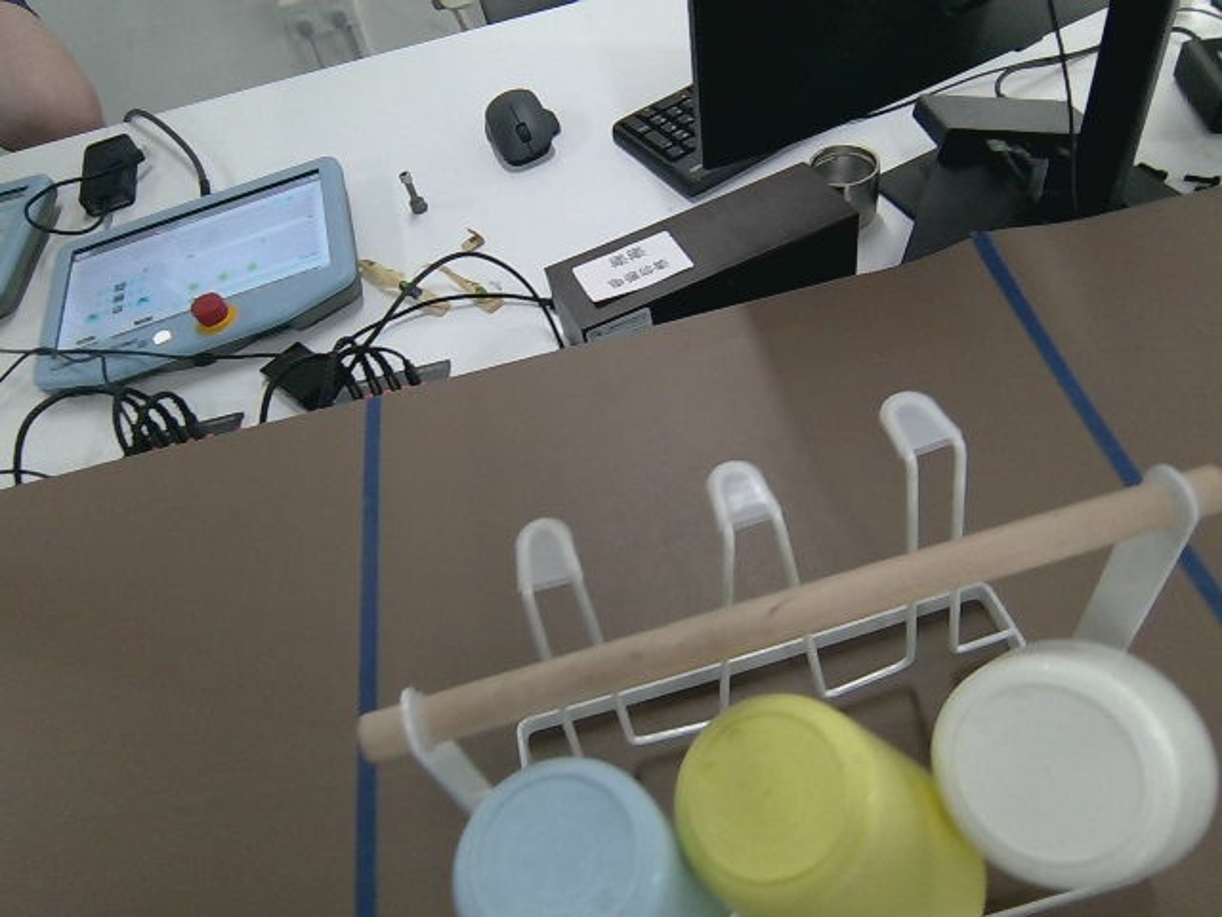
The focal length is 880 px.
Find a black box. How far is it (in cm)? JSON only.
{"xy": [778, 234], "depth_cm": 65.2}
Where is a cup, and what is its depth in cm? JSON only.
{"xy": [846, 167], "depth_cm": 72.8}
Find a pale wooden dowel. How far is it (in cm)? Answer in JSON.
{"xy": [1075, 530], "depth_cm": 24.0}
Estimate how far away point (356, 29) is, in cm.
223.0
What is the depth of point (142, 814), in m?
0.427
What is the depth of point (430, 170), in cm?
90.9
